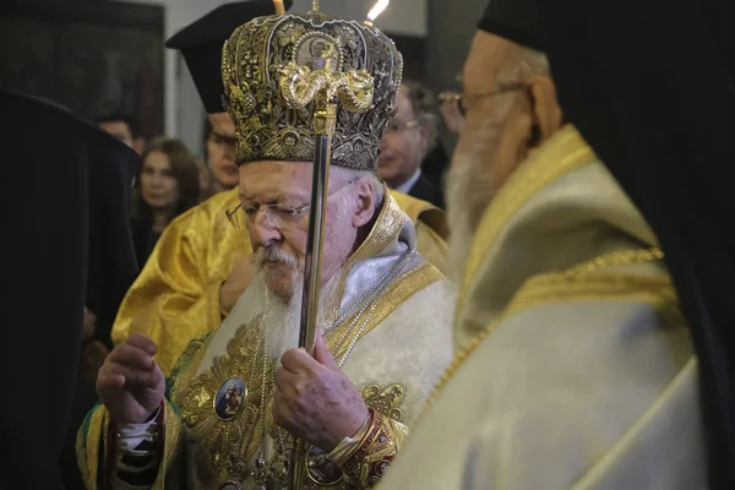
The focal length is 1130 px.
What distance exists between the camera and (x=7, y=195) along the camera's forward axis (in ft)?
7.50

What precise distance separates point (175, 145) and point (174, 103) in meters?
2.03

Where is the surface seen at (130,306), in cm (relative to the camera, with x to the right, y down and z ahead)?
(-79, 21, 376)

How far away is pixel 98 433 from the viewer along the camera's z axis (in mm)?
2387

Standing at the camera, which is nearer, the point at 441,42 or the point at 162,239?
the point at 162,239

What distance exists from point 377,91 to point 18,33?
4914 millimetres

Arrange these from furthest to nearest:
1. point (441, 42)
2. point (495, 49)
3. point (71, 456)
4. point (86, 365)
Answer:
1. point (441, 42)
2. point (86, 365)
3. point (71, 456)
4. point (495, 49)

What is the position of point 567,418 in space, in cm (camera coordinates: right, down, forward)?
(19, 16, 104)

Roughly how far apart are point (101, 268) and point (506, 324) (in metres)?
1.71

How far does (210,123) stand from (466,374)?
2.78 m

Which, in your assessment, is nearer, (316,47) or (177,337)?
(316,47)

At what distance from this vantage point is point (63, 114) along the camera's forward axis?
2359mm

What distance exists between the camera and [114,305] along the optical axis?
3.64 meters

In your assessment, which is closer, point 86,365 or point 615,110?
point 615,110

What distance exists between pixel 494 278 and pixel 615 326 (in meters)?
0.16

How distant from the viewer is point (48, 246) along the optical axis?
2.35 meters

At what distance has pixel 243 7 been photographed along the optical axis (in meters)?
3.23

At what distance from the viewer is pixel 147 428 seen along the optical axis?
2.31 m

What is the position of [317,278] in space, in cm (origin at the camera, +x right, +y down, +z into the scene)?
(-9, 6, 204)

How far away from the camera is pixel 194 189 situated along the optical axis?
4961mm

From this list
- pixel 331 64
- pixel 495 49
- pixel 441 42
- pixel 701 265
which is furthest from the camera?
pixel 441 42

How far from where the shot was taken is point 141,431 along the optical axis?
2318mm

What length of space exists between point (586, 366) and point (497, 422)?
3.9 inches
